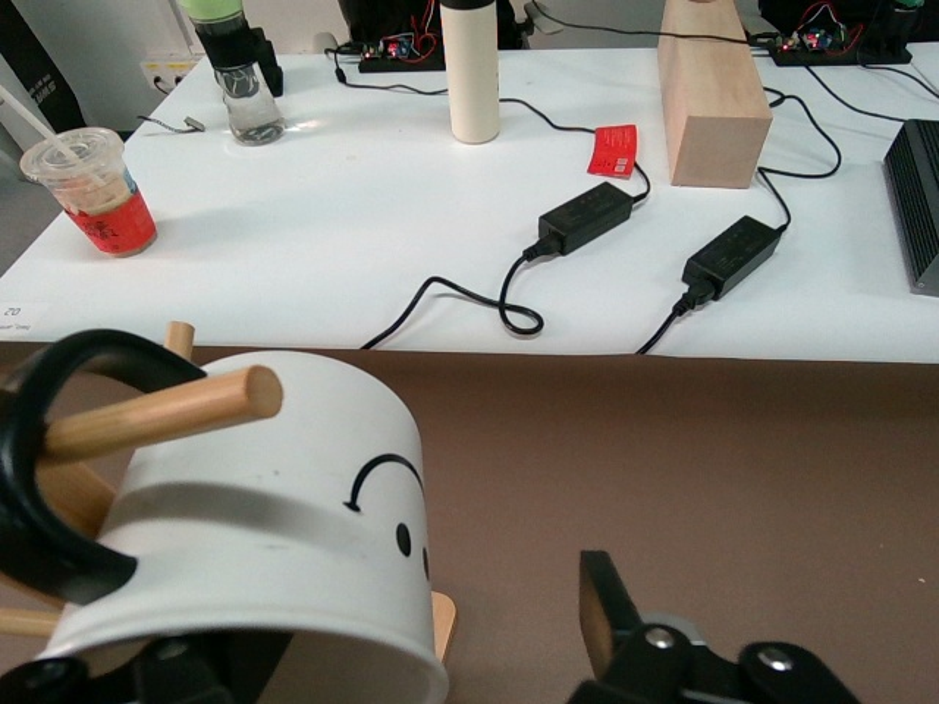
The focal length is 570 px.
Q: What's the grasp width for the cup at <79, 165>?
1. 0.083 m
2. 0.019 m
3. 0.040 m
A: 1. 0.083 m
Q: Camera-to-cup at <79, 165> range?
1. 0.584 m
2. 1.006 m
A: 1. 0.584 m
